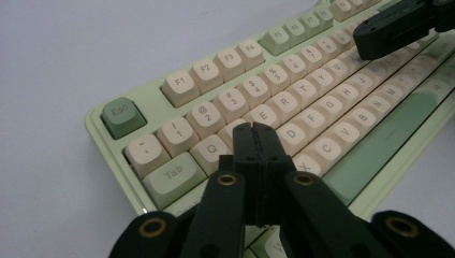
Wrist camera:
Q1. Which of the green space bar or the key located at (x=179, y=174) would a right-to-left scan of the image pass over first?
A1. the green space bar

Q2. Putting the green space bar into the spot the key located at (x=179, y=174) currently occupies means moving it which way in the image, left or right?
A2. left

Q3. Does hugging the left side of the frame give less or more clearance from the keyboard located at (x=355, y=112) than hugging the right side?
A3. more

